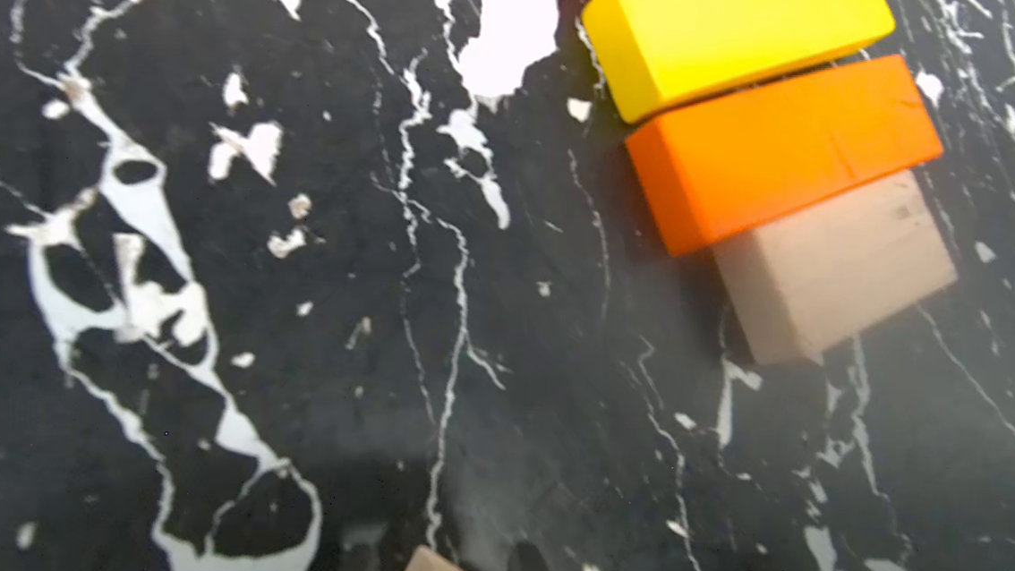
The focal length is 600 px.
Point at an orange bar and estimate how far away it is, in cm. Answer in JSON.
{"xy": [737, 158], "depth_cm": 13.8}
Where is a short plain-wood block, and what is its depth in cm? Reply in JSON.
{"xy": [827, 270], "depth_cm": 13.9}
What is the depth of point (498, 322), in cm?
12.5
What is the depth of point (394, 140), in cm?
12.7
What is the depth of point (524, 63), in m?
0.143
